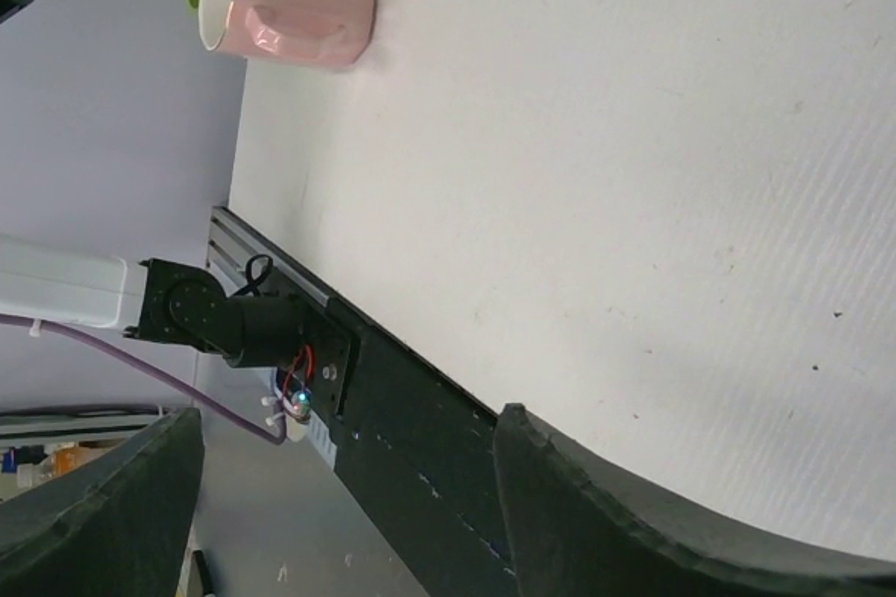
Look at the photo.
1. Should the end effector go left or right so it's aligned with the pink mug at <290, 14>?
left
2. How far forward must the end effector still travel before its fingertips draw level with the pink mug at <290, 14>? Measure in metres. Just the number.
0.361
